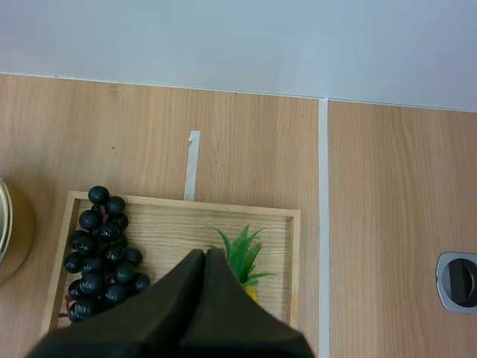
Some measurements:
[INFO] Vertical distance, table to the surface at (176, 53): 7.0 centimeters
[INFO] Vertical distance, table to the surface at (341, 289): 0.0 centimeters
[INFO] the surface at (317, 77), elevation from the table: 4.6 centimeters
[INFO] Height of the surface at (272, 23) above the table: 12.6 centimeters
